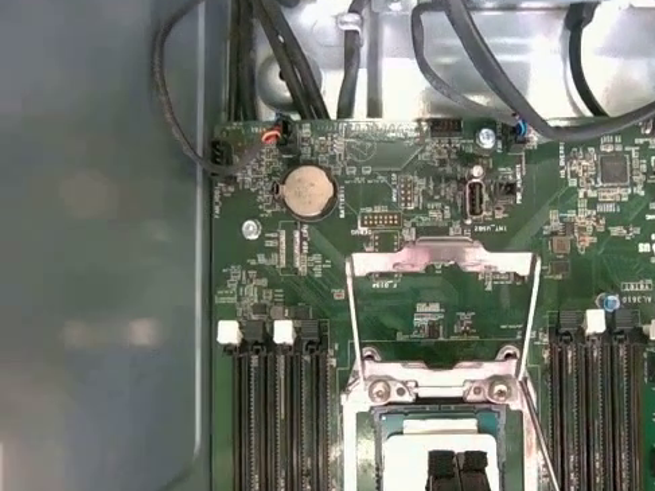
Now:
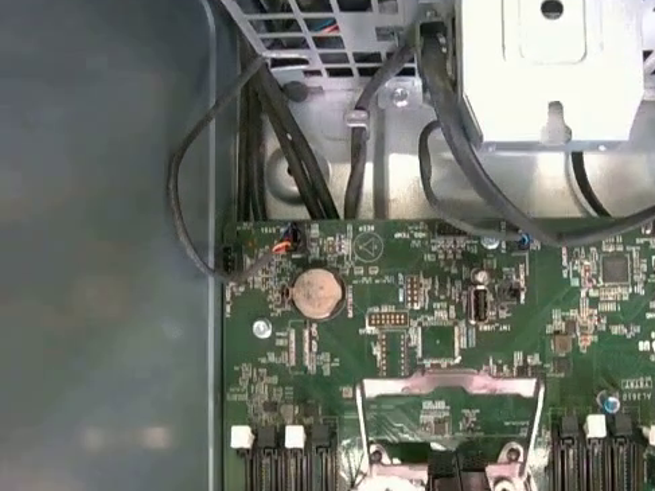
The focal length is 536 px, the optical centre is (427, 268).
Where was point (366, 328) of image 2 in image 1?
[358, 229]
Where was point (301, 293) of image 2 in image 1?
[292, 191]
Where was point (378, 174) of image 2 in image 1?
[372, 82]
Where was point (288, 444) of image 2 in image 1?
[277, 339]
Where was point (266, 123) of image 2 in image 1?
[258, 27]
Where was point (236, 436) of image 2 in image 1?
[223, 331]
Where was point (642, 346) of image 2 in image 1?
[642, 248]
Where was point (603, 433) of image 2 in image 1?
[602, 328]
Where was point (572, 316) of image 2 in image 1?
[570, 217]
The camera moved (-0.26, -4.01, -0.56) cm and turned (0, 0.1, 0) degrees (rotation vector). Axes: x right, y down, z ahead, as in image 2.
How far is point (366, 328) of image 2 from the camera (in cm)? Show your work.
In image 1: (358, 229)
Lens distortion: small
With the camera's turn undone = (358, 229) rotated by (0, -0.1, 0) degrees = (357, 229)
Disparity in y = 229 - 328 = -99 px
Pixels from centre = 229 - 268 = -39 px
Depth = (focal length × move down - pixels from centre × move ahead) / disparity = (536 × (-4.01) - (-39) × (-0.56)) / (-99) = (-2149.36 - 21.84) / (-99) = -2171.2 / (-99) = 21.9 cm
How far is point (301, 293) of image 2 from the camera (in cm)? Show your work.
In image 1: (292, 191)
Lens distortion: small
With the camera's turn undone = (292, 191) rotated by (0, -0.1, 0) degrees = (291, 191)
Disparity in y = 191 - 293 = -102 px
Pixels from centre = 191 - 268 = -77 px
Depth = (focal length × move down - pixels from centre × move ahead) / disparity = (536 × (-4.01) - (-77) × (-0.56)) / (-102) = (-2149.36 - 43.12) / (-102) = -2192.48 / (-102) = 21.5 cm
